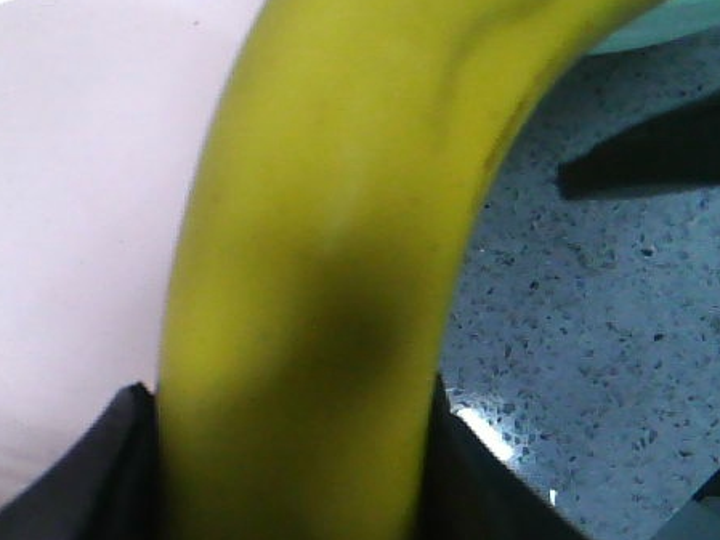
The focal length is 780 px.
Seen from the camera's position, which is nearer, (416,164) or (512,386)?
(416,164)

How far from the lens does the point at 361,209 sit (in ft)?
0.309

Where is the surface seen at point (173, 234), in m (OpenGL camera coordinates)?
(-0.058, 0.011, -0.242)

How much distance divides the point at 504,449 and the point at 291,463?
0.156 m

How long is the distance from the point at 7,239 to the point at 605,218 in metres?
0.187

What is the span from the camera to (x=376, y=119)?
0.094m

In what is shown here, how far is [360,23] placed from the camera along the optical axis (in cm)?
9.5

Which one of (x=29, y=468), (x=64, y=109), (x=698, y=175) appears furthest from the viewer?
(x=64, y=109)

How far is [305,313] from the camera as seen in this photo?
94mm

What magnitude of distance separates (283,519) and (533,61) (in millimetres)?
66

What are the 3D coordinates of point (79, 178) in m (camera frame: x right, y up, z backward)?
(-0.089, 0.029, -0.244)

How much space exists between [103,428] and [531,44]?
0.242 feet

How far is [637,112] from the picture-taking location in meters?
0.260

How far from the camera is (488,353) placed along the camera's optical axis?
244 millimetres

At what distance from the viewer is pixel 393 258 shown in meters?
0.096

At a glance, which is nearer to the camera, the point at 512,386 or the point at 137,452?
the point at 137,452

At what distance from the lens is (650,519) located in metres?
0.238

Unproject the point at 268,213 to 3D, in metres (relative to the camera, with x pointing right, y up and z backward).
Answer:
(-0.011, 0.007, -0.094)

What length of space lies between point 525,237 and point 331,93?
0.547 feet

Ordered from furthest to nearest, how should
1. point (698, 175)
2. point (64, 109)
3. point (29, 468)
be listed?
point (64, 109) > point (29, 468) > point (698, 175)

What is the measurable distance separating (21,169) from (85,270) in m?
0.039

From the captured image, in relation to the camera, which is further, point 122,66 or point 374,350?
point 122,66

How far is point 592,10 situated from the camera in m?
0.106
